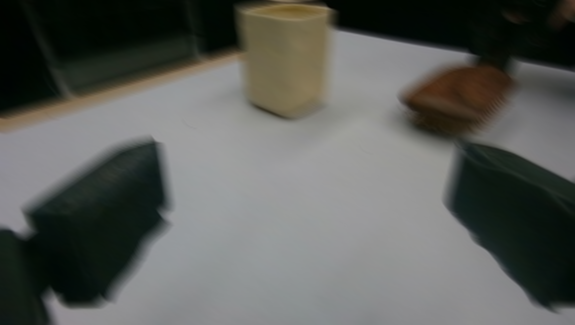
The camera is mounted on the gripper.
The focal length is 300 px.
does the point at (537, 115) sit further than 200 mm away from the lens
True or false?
true
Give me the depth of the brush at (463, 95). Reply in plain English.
Its depth is about 304 mm.
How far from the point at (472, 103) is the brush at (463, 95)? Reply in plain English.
About 13 mm.
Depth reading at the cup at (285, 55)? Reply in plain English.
Depth: 298 mm.
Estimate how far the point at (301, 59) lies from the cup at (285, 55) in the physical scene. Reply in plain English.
My estimate is 19 mm.
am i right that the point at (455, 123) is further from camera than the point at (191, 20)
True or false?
false
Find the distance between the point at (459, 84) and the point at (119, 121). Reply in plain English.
Approximately 385 mm.
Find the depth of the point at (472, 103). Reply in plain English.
Its depth is about 298 mm.
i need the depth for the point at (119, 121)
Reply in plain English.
Approximately 345 mm.
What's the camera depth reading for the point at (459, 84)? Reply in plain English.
Roughly 316 mm.
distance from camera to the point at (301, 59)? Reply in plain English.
Close to 306 mm.
